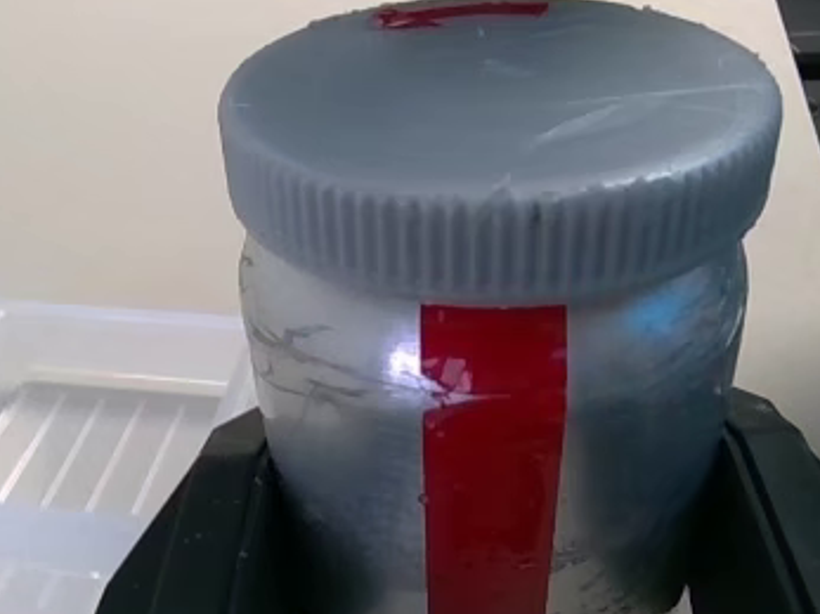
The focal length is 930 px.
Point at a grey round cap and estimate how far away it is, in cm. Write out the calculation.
Pixel: (513, 149)
Opposite edges: (225, 149), (773, 149)
Apparent span = 773 - 225 = 548 px
Actual span: about 4.7 cm
Depth = focal length * actual span / apparent span = 930 * 4.7 / 548 = 8.0 cm
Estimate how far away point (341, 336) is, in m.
0.082
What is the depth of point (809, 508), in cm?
9.1
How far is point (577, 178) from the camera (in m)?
0.071
